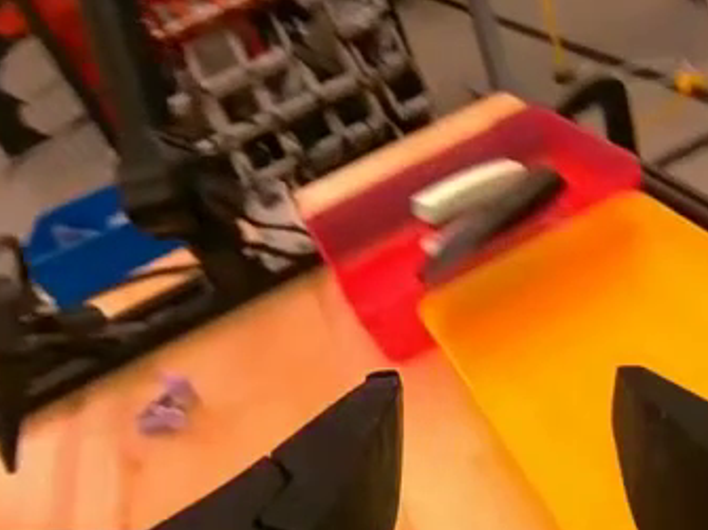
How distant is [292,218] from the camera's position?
0.75m

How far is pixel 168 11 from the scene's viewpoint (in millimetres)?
2133

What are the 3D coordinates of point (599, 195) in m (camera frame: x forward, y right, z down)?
(0.495, 0.185, -0.052)

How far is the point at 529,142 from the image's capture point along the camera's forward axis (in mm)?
663

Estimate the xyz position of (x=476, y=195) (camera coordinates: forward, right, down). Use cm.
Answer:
(61.4, 11.3, -6.3)

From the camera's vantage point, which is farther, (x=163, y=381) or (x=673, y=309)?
(x=163, y=381)

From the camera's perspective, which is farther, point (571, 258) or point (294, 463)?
point (571, 258)

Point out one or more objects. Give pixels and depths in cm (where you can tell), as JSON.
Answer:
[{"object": "red bin", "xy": [470, 212]}, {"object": "yellow bin", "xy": [690, 326], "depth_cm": 44.1}]

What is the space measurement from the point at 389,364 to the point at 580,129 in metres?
0.26

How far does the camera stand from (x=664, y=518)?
3.19 inches

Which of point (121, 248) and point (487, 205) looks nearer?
point (487, 205)

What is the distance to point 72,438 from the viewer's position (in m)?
0.64

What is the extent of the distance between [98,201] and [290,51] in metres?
0.89

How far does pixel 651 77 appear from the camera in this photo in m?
2.56

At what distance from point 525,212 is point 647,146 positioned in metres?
1.87

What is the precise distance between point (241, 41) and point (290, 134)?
1.045 feet

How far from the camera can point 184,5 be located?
2140mm

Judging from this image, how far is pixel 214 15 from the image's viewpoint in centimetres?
213.5
